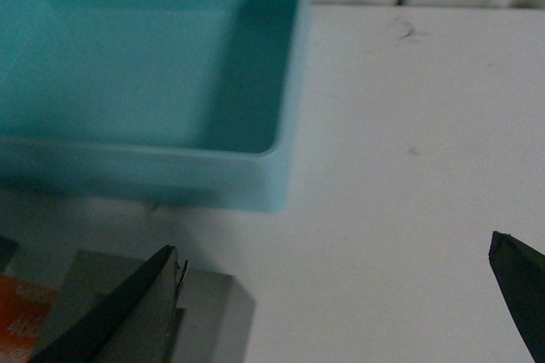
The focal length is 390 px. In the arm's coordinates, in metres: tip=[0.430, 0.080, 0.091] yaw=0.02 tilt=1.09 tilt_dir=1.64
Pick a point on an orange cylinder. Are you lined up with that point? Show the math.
Orange cylinder: pixel (14, 307)
Spot straight below the gripper: (318, 341)
Offset right in the image ≈ -0.164 m
Offset up in the image ≈ 0.007 m
Image right, in the arm's axes = (cos(yaw), sin(yaw)) = (cos(0.02), sin(0.02)) = (1.000, 0.020)
Image up, in the arm's axes = (-sin(yaw), cos(yaw)) = (-0.020, 1.000)
Move = offset right × image right + offset up × image up = -0.164 × (1.000, 0.020) + 0.007 × (-0.020, 1.000) = (-0.164, 0.004) m
Target = tip + move = (0.430, 0.080) + (-0.164, 0.004) = (0.266, 0.084) m
Length of the move = √((-0.164)² + 0.004²) = 0.164 m
Lined up (within 0.02 m)? 0.164 ≥ 0.02, so no
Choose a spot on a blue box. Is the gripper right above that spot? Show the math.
Blue box: pixel (141, 48)
Spot straight below the gripper: (318, 341)
Offset right in the image ≈ -0.171 m
Offset up in the image ≈ 0.269 m
Image right, in the arm's axes = (cos(yaw), sin(yaw)) = (cos(0.02), sin(0.02)) = (1.000, 0.020)
Image up, in the arm's axes = (-sin(yaw), cos(yaw)) = (-0.020, 1.000)
Move = offset right × image right + offset up × image up = -0.171 × (1.000, 0.020) + 0.269 × (-0.020, 1.000) = (-0.176, 0.266) m
Target = tip + move = (0.430, 0.080) + (-0.176, 0.266) = (0.254, 0.346) m
Length of the move = √((-0.176)² + 0.266²) = 0.319 m
Lined up (within 0.02 m)? 0.319 ≥ 0.02, so no
